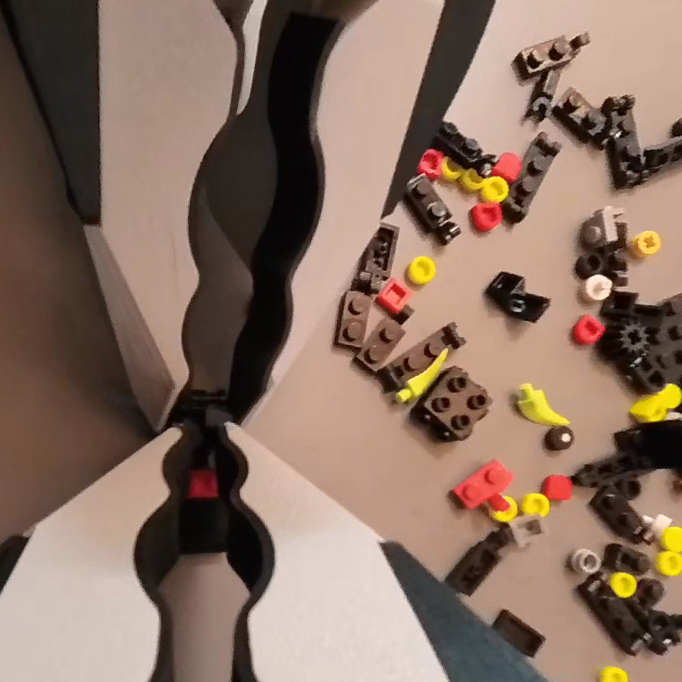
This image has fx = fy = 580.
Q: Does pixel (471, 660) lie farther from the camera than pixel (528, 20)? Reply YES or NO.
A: NO.
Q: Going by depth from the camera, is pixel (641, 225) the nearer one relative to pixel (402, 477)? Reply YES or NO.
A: NO.
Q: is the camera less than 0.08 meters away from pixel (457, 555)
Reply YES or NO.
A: NO.
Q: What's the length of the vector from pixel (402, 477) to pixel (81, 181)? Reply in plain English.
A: Close to 0.124 meters.
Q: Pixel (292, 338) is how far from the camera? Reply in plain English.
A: Somewhere near 0.148 meters.
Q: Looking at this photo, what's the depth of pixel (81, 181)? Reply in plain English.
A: Roughly 0.105 meters from the viewpoint.
